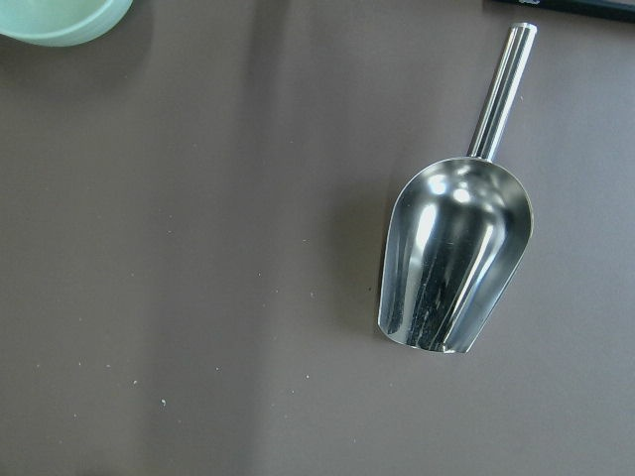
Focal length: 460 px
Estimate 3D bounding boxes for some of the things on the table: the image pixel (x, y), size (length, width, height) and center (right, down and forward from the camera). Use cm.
1. metal scoop: [460, 229], [22.8, 9.2, 5.6], [10.6, -2.9, 32.9] cm

